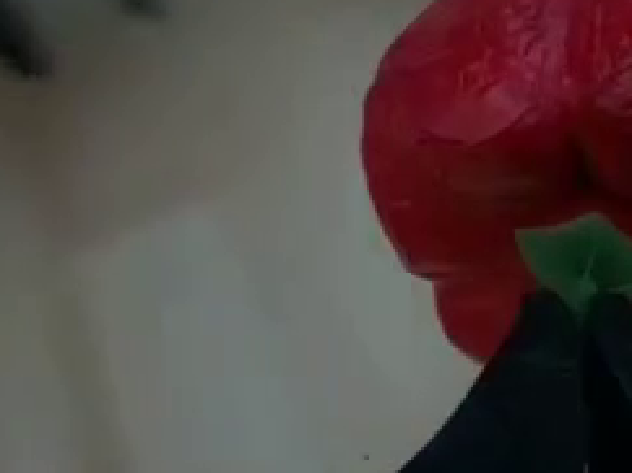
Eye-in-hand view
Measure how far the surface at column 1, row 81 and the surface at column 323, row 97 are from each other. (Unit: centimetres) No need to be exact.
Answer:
10 centimetres
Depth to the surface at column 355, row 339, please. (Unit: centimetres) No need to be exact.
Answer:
22 centimetres
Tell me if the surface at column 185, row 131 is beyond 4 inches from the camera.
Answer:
yep
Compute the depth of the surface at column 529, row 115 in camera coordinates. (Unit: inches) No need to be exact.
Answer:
4 inches
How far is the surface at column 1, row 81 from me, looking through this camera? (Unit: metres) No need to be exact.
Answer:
0.27 metres
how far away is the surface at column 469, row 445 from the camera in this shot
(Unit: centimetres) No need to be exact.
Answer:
7 centimetres
